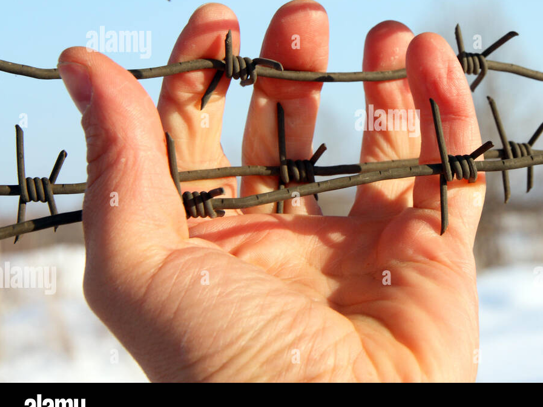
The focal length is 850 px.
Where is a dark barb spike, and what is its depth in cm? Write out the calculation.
Pixel: (444, 165)
Opposite edges: (431, 99), (444, 232)
Size in pixels = sqrt((444 - 431)**2 + (232 - 99)**2) = 134 px
Physical size ~ 3.5 cm
Depth = focal length * physical size / size in pixels = 850 * 3.5 / 134 = 22.2 cm
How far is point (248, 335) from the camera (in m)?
0.19
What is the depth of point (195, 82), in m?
0.26
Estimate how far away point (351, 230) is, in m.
0.25
